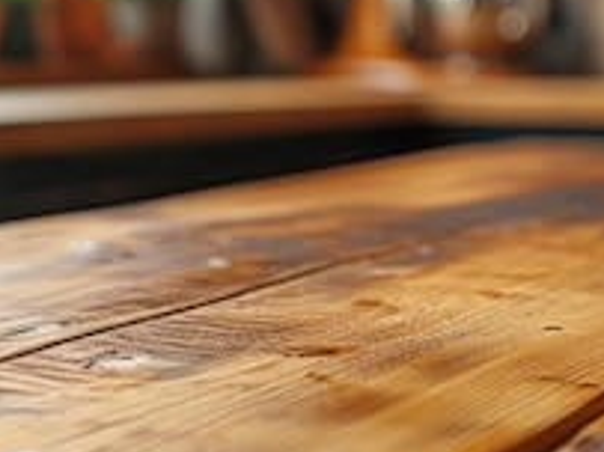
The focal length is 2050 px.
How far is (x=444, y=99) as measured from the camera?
10.3 ft

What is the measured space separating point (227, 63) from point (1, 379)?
3083mm

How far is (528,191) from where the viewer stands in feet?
5.18

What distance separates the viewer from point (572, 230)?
50.7 inches

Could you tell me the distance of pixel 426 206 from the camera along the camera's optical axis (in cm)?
144

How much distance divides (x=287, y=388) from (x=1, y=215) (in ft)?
4.81

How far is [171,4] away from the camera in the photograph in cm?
365

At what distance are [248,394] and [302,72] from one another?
308cm

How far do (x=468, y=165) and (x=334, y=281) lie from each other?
86cm

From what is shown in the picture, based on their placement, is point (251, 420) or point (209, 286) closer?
point (251, 420)

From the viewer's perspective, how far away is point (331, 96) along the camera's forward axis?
2.91 metres

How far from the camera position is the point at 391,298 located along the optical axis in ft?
3.15

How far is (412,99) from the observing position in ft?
10.2

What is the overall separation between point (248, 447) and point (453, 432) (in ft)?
0.23

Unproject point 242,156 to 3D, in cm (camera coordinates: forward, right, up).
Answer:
(266, -8, 9)

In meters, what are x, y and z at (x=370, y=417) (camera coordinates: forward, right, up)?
(0.67, 0.02, -0.06)

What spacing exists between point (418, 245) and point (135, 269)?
201 mm

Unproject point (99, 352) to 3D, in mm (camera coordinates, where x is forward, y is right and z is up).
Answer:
(794, -78, -49)

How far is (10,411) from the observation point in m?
0.67
